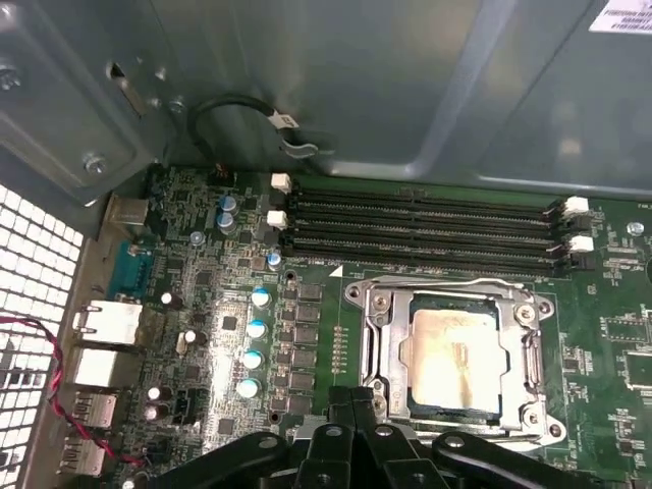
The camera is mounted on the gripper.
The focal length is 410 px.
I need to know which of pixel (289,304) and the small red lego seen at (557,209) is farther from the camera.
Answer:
Not found
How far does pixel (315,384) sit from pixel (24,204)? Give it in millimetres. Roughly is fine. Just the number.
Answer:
134
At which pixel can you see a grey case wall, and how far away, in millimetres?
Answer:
(357,82), 157 millimeters
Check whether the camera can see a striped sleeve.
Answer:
No
